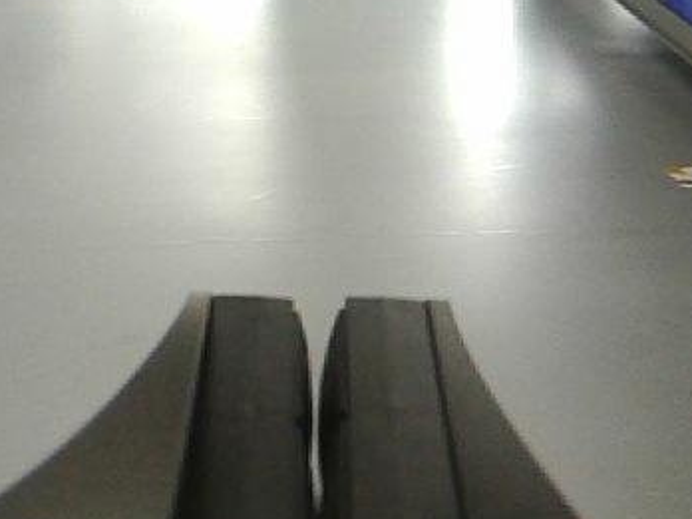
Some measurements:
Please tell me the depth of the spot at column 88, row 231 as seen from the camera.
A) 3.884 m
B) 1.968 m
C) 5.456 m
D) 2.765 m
B

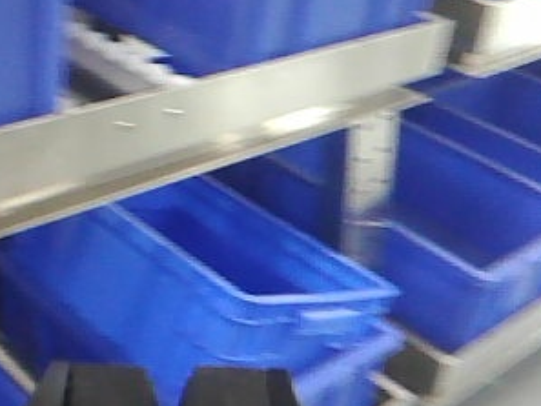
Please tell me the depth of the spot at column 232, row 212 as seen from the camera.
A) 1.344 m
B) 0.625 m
A

